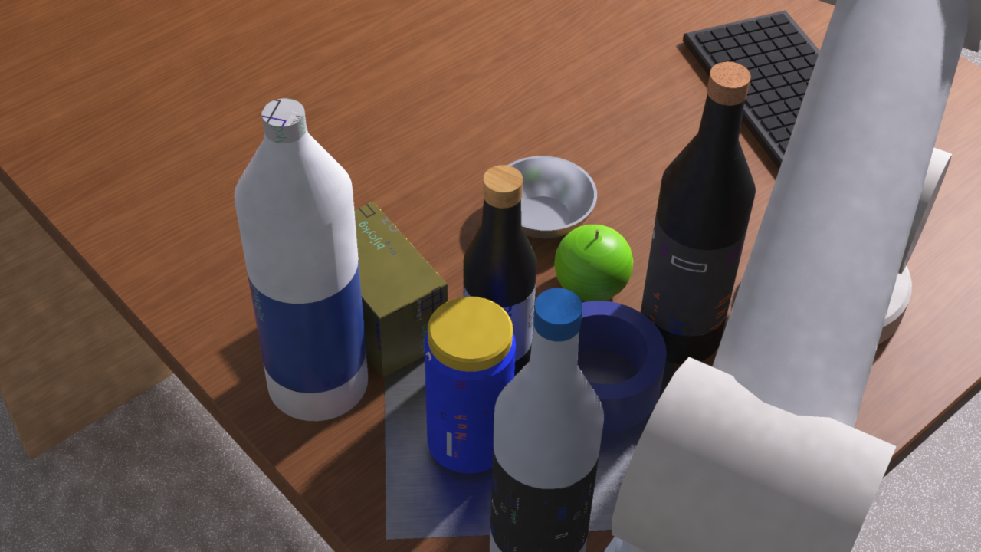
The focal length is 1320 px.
1. Find which of the spot at pixel (473, 524) and the bottle @ (546, 440) lies farther from the camera. Tell me briefly.
The spot at pixel (473, 524), by depth.
2. As seen in the photo, which lies farther from the camera: the spot at pixel (356, 505) or the spot at pixel (572, 208)? Tell me briefly.
The spot at pixel (572, 208), by depth.
3. Is the spot at pixel (572, 507) more in the foreground than the spot at pixel (277, 379)?
Yep.
4. What's the distance to the jar @ (466, 380) from the camera position? (in cm) Tell me briefly.
It's 100.0 centimetres away.
5. what is distance of the spot at pixel (516, 250) to the camera
(in cm) Tell me briefly.
That's 104.3 centimetres.
6. The spot at pixel (434, 292) is how far from the camera? (in cm) Tell me briefly.
Close to 112.8 centimetres.
7. What's the length of the vector from the jar @ (466, 380) to the bottle @ (546, 440)? (in cm) Tell me briefly.
That's roughly 13.3 centimetres.
